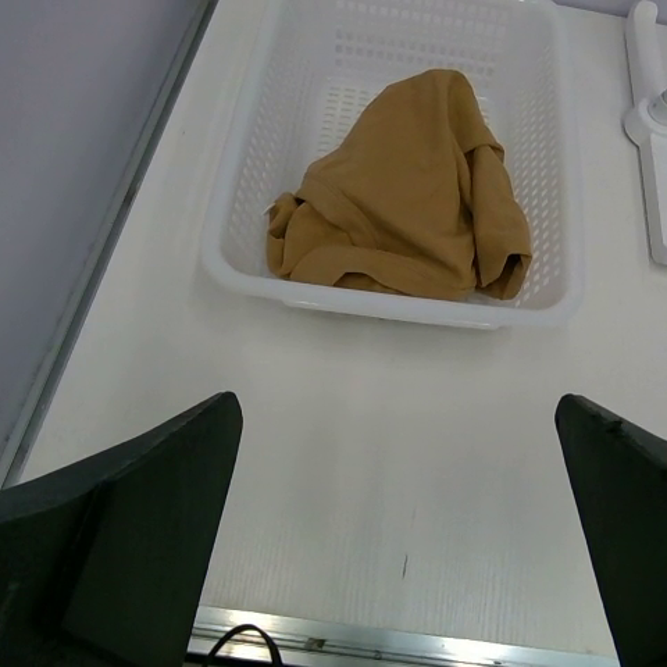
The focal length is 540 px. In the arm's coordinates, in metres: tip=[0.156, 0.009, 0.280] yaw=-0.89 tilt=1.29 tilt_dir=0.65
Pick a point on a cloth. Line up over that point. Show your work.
Cloth: pixel (410, 211)
Going straight down, the gripper lands at: (367, 517)
Error right in the picture ≈ 0.021 m
Error up in the picture ≈ 0.210 m
Picture right, in the arm's axes = (cos(yaw), sin(yaw)) = (cos(-0.89), sin(-0.89)) = (0.629, -0.777)
Picture up, in the arm's axes = (-sin(yaw), cos(yaw)) = (0.777, 0.629)
Move = error right · picture right + error up · picture up = 0.021 · (0.629, -0.777) + 0.210 · (0.777, 0.629) = (0.176, 0.116) m
Target = tip + move = (0.156, 0.009) + (0.176, 0.116) = (0.332, 0.125) m
Distance to move = √(0.176² + 0.116²) = 0.211 m
Lined up before the move (within 0.02 m)? 0.211 ≥ 0.02, so no
